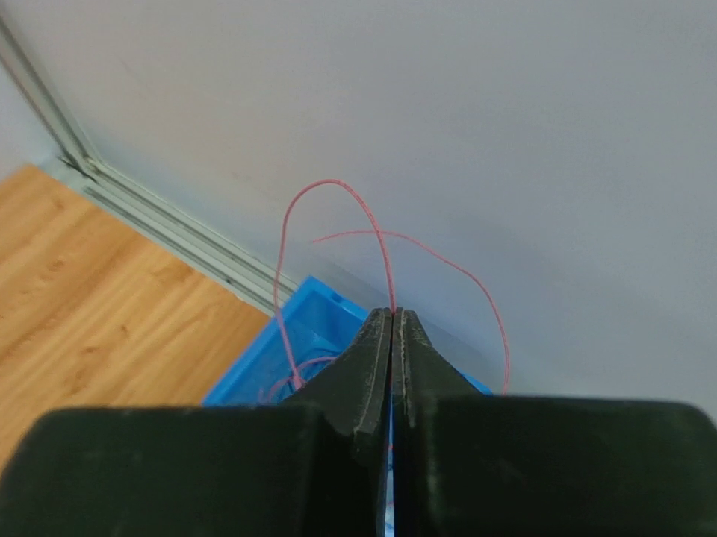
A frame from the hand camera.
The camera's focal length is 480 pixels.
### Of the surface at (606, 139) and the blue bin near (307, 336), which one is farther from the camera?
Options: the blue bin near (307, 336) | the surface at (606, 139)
the blue bin near (307, 336)

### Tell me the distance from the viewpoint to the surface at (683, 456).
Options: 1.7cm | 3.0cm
3.0cm

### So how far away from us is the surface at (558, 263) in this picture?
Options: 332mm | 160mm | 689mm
332mm

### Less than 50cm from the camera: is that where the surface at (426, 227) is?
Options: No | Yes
Yes

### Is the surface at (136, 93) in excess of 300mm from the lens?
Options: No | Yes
Yes

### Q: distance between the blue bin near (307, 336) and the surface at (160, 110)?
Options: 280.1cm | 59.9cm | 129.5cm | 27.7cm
27.7cm

